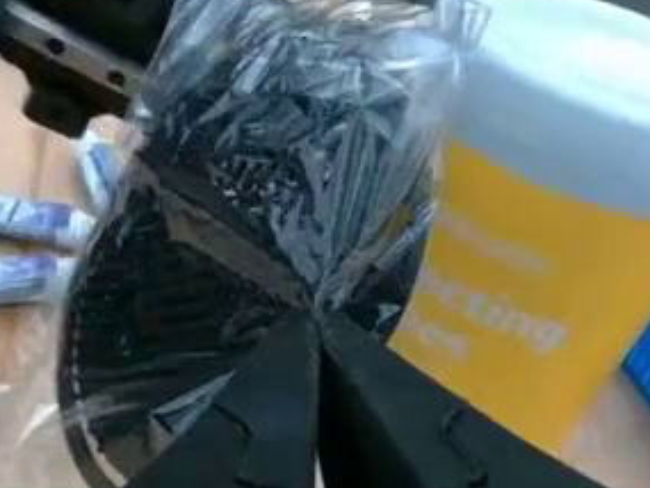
### From where this photo was taken, how far away is pixel (x=256, y=101)? In centimetres, please.
12.9

### How far away does the pale lid near (x=616, y=103) sit from the point where this was shot? In centimetres, please.
20.6

### How far away from the viewer does pixel (x=605, y=67) sit? In centimetres, please.
21.6

### If you measured from the camera, would pixel (x=557, y=327) or pixel (x=74, y=39) be closer?
pixel (x=74, y=39)

### quick q: pixel (x=575, y=46) under 50 centimeters from the cam?
Yes

### Roughly how far is pixel (x=557, y=327) from the pale lid near (x=616, y=103) in the actual scene? In centimetres, please.
7.3

### Estimate how far from the lens pixel (x=443, y=224) is. In centimetres, please.
25.0

### need distance pixel (x=256, y=101) to pixel (x=605, y=67)
In centimetres, please.
12.7

